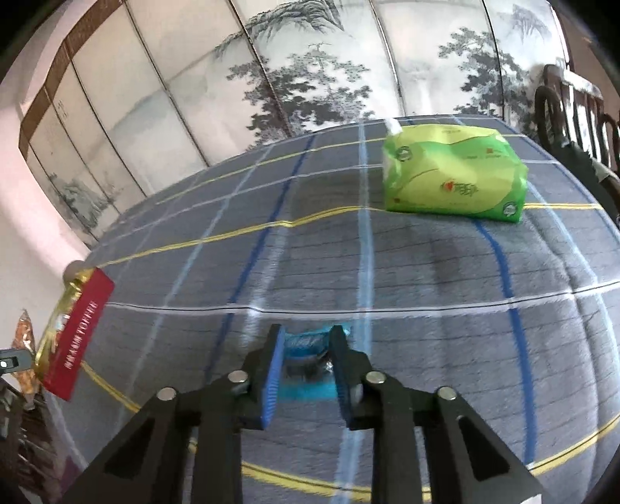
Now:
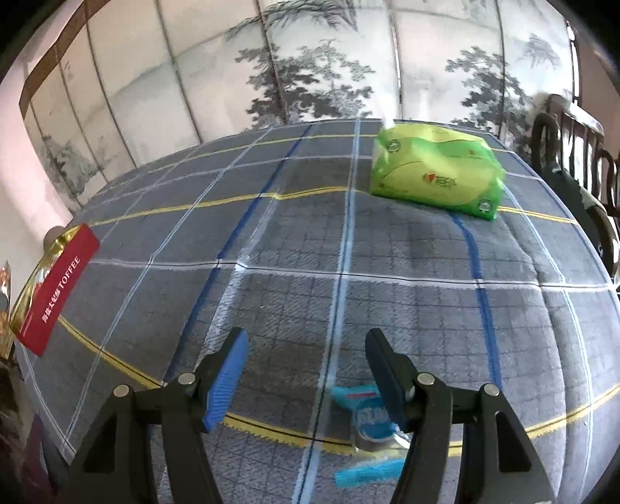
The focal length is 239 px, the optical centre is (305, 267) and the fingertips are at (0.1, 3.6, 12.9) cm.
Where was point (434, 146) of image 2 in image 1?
[448, 149]
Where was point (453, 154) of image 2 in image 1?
[470, 155]
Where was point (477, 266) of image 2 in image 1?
[507, 283]
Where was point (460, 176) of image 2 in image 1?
[480, 180]
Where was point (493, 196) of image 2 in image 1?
[517, 197]
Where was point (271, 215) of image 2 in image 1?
[281, 247]
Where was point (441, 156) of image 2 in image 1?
[457, 159]
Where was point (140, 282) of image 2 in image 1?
[156, 329]
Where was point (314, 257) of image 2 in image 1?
[332, 293]
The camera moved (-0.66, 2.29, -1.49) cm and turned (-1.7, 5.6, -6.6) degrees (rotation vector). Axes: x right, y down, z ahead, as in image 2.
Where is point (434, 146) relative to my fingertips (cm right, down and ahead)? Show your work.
Same point in image 1: (448, 149)
Lens distortion: too large to triangulate
Estimated depth: about 17.7 cm
Right of the camera: about 12.0 cm
Down from the camera: about -11.3 cm
From the fingertips = (right, down, depth) - fingertips = (12.0, -11.3, 17.7) - (0.1, 3.6, 12.9) = (11.9, -14.9, 4.8) cm
Between the fingers? no
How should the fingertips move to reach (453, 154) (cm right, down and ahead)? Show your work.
Same point in image 1: (470, 155)
Lens distortion: too large to triangulate
Estimated depth: about 16.9 cm
Right of the camera: about 13.6 cm
Down from the camera: about -10.4 cm
From the fingertips = (right, down, depth) - fingertips = (13.6, -10.4, 16.9) - (0.1, 3.6, 12.9) = (13.5, -14.0, 4.0) cm
Between the fingers? no
